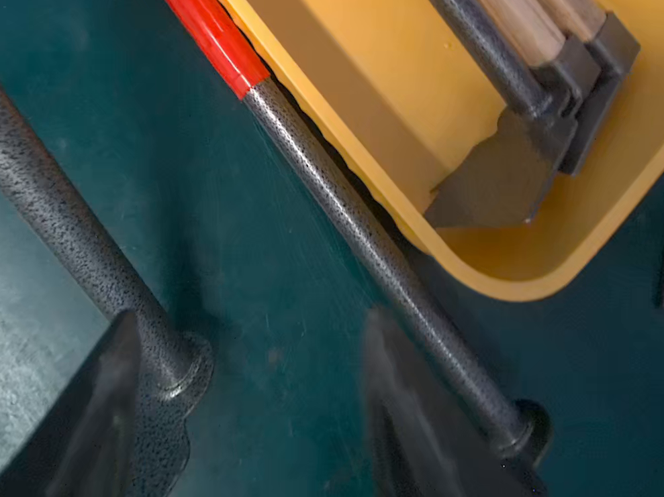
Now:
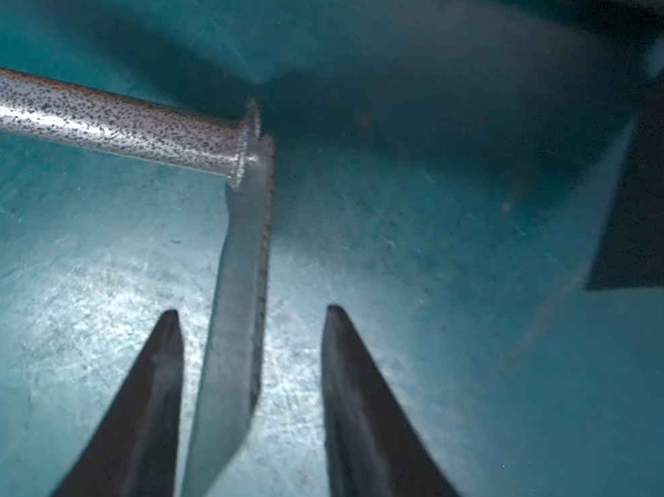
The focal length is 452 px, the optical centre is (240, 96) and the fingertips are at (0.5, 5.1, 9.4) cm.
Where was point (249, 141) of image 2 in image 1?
[196, 374]
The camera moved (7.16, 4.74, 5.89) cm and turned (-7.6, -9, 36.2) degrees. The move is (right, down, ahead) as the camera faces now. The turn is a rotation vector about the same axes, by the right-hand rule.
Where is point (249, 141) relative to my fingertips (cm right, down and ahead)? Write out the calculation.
In image 1: (196, 374)
Lens distortion: small, but non-square pixels can throw off triangulation
Estimated depth ≈ 16.7 cm
Right of the camera = (x − centre x) × depth ÷ focal length = (249 − 240) × 16.7 ÷ 452 = 0.3 cm
Down from the camera = (y − centre y) × depth ÷ focal length = (141 − 96) × 16.7 ÷ 452 = 1.7 cm
From the fingertips = (right, down, depth) − fingertips = (0.3, 1.7, 16.7) − (0.5, 5.1, 9.4) = (-0.2, -3.4, 7.3) cm
Between the fingers? no
